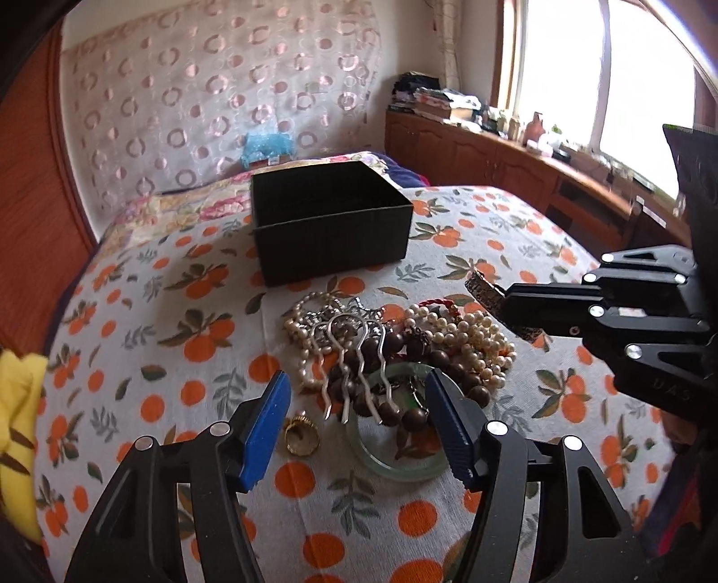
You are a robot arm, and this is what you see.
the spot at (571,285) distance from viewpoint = 105 millimeters
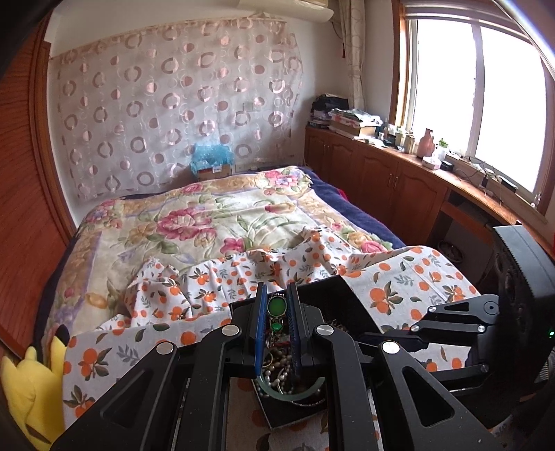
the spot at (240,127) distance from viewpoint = 1742 millimeters
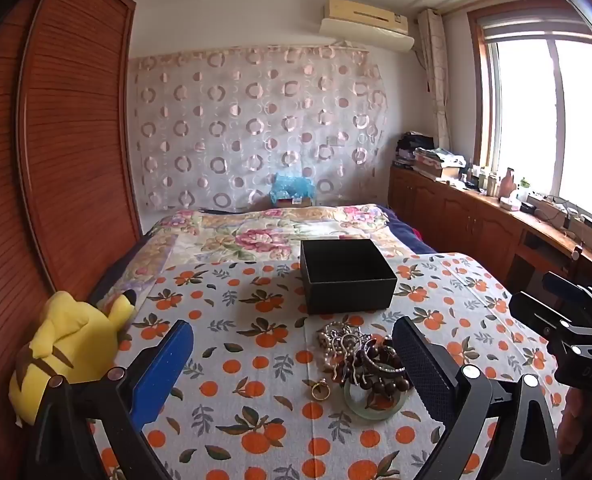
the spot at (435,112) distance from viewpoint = 1765 millimeters
